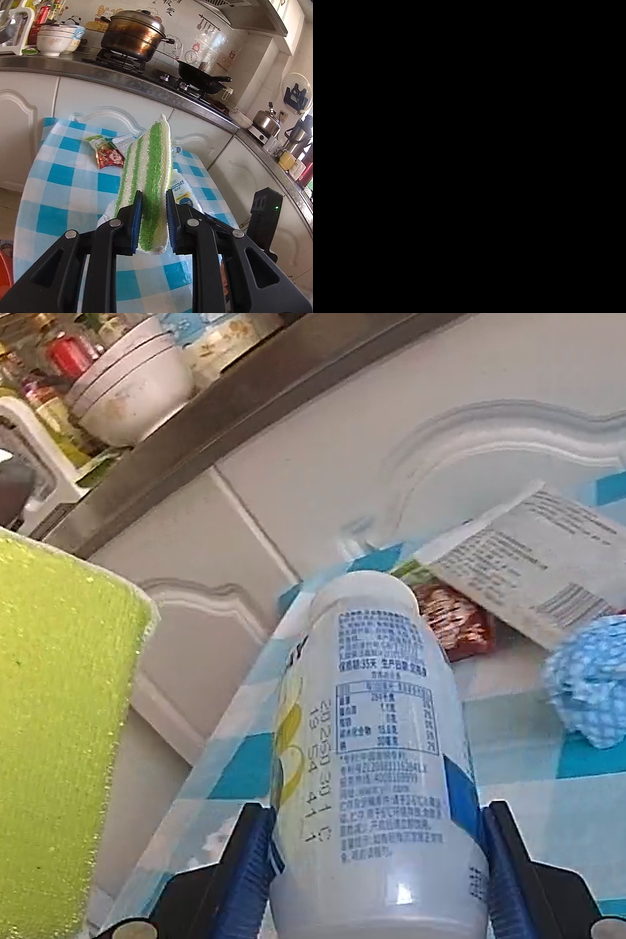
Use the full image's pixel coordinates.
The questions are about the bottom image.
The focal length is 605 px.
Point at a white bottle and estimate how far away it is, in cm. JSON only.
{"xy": [370, 765], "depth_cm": 10.5}
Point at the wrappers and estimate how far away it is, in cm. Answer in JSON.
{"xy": [537, 580], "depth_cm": 29.6}
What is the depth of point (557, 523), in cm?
31.8
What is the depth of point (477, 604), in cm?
32.7
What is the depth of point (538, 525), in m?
0.322
